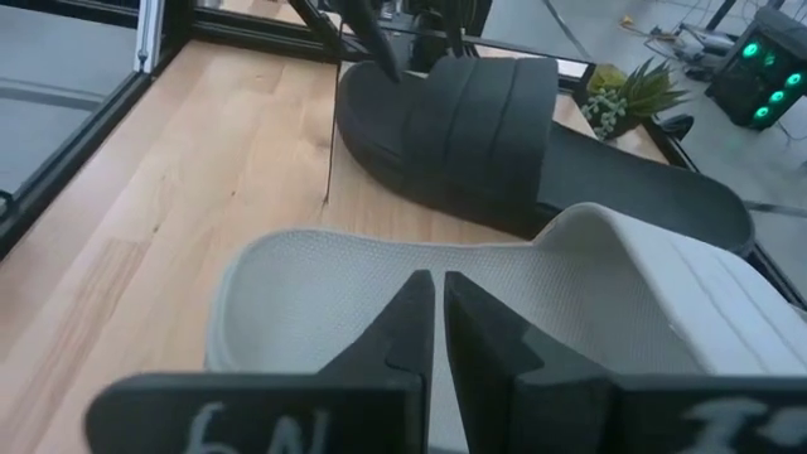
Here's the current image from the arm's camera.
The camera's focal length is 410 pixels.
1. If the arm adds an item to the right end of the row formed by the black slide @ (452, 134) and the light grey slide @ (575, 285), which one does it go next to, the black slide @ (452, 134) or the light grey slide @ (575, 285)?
the light grey slide
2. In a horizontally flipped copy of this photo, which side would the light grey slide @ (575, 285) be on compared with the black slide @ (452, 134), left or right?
left
